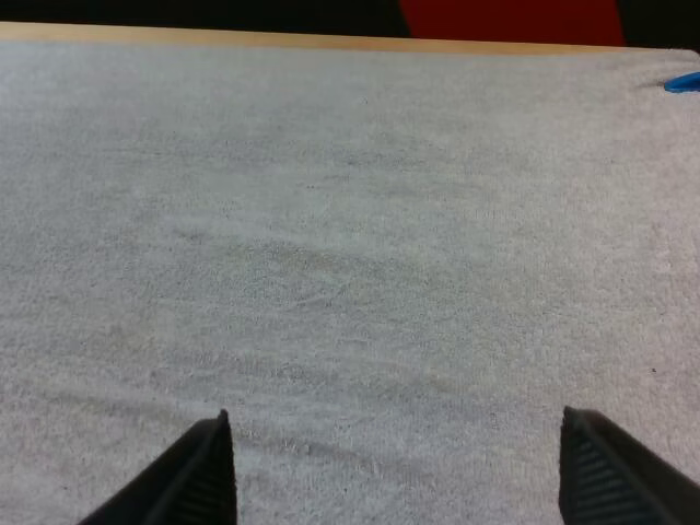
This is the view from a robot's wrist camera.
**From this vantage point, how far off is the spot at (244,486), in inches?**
Its depth is about 13.8 inches.

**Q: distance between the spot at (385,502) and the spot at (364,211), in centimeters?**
About 23.4 centimeters, straight-line.

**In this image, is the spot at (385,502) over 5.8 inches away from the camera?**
Yes

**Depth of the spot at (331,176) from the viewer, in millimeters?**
I'd say 541 millimeters.

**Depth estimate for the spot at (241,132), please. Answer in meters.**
It's 0.595 meters away.

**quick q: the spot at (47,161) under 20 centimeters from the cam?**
No

